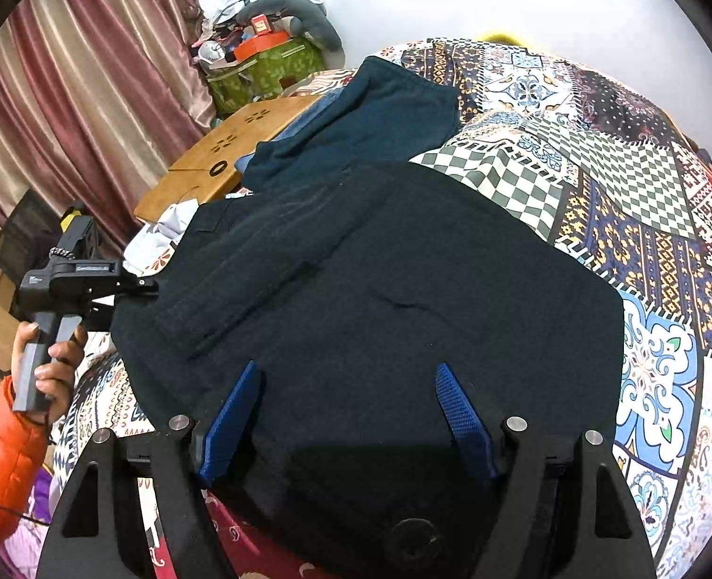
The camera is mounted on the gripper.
[request] Is the black pants located at column 379, row 310 nearer to the camera than the spot at column 199, row 75, or the other way round?
[reply] black pants located at column 379, row 310
[request] More than 8 centimetres between the camera and the spot at column 98, row 283?
[reply] Yes.
[request] Which has the larger depth value, the spot at column 100, row 279 or the spot at column 504, row 449?
[reply] spot at column 100, row 279
[request] does the spot at column 356, row 209 sit closer to the lens than the spot at column 345, row 153 does
[reply] Yes.
[request] Taking depth into account, what's the distance between the spot at column 199, row 75 and the black pants located at column 379, row 310 in centimeters?
[reply] 191.3
[request] How far is the spot at column 128, row 287 from where the picture was taken in centimeters?
[reply] 20.1
[request] Judging from the image, how far is the spot at column 504, row 449 from the spot at column 100, row 279 in centimeters?
[reply] 29.0
